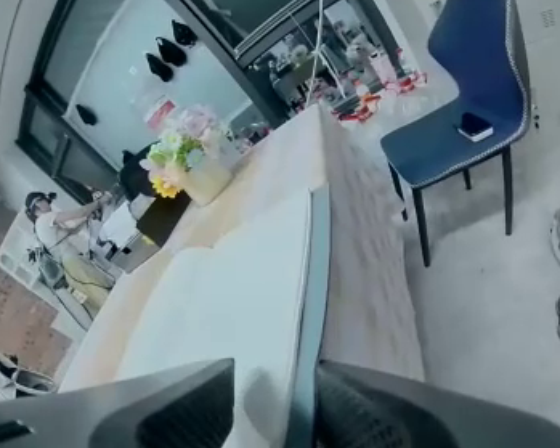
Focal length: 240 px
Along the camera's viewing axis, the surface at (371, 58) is 115.1 cm out.
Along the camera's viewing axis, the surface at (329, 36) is 144.6 cm out.
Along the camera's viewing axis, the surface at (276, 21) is 131.4 cm out.
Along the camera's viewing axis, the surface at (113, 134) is 208.1 cm out.
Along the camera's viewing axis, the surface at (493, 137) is 54.6 cm out.
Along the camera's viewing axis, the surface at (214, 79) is 168.8 cm out.
